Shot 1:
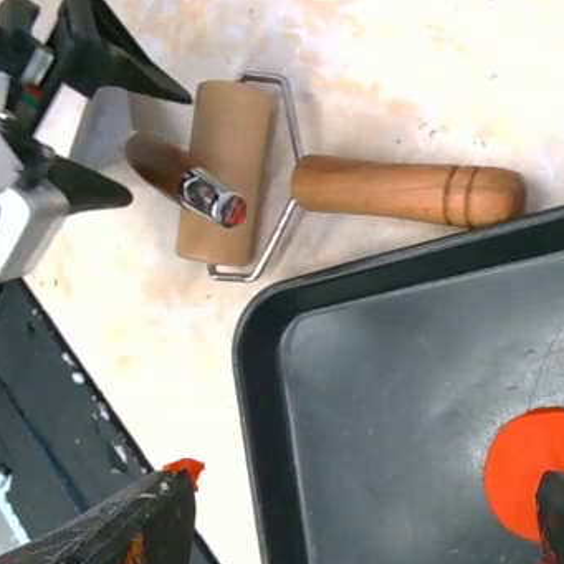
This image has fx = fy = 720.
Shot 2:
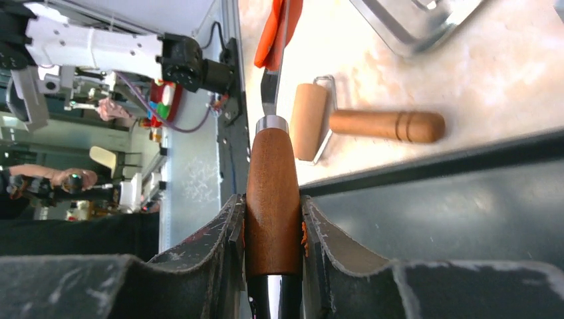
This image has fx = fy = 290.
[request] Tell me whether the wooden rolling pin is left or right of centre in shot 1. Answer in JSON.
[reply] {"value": "right"}
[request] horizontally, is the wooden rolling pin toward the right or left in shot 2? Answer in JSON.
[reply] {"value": "right"}
